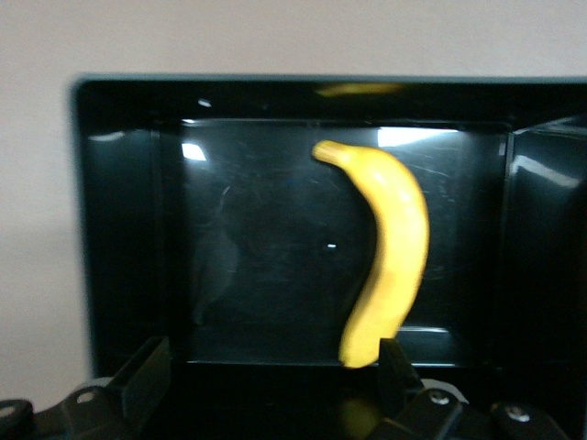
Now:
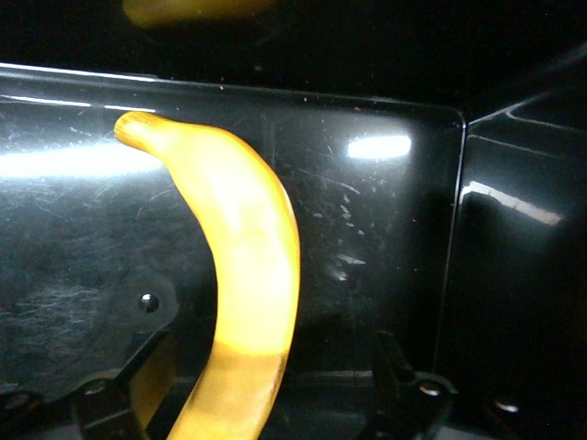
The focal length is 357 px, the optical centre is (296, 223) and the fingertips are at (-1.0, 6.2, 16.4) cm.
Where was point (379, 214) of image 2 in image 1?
[462, 189]
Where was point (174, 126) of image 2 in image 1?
[351, 149]
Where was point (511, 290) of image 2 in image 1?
[546, 228]
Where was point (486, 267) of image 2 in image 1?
[530, 213]
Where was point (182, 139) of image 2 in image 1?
[358, 157]
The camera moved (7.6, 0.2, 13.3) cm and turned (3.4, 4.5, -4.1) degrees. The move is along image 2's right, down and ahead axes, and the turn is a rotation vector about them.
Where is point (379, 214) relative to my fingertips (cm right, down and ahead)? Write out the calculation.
Match in image 1: (462, 189)
Lens distortion: small
Without the rotation = (462, 189) rotated by (-3.4, -4.5, 4.1) degrees = (430, 222)
Shift in x = 430 − 379 = 51 px
Pixels from centre = 430 − 296 = 134 px
Depth = (focal length × move right − pixels from centre × move ahead) / shift = (357 × 7.6 − 134 × 13.3) / 51 = (2713.2 − 1782.2) / 51 = 931 / 51 = 18.3 cm
Right of the camera = (x − centre x) × depth / focal length = (379 − 296) × 18.3 / 357 = 4.3 cm
Down from the camera = (y − centre y) × depth / focal length = (214 − 223) × 18.3 / 357 = -0.5 cm
From the fingertips = (right, down, depth) − fingertips = (4.3, -0.5, 18.3) − (-1.0, 6.2, 16.4) = (5.3, -6.7, 1.9) cm
Would closing now pinch that exact spot? no
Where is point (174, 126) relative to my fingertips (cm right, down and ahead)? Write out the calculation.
Match in image 1: (351, 149)
Lens distortion: small
Without the rotation = (351, 149) rotated by (-3.4, -4.5, 4.1) degrees = (326, 174)
Shift in x = 326 − 174 = 152 px
Pixels from centre = 326 − 296 = 30 px
Depth = (focal length × move right − pixels from centre × move ahead) / shift = (357 × 7.6 − 30 × 13.3) / 152 = (2713.2 − 399) / 152 = 2314.2 / 152 = 15.2 cm
Right of the camera = (x − centre x) × depth / focal length = (174 − 296) × 15.2 / 357 = -5.2 cm
Down from the camera = (y − centre y) × depth / focal length = (126 − 223) × 15.2 / 357 = -4.1 cm
From the fingertips = (right, down, depth) − fingertips = (-5.2, -4.1, 15.2) − (-1.0, 6.2, 16.4) = (-4.2, -10.3, -1.2) cm
Would closing now pinch that exact spot? no
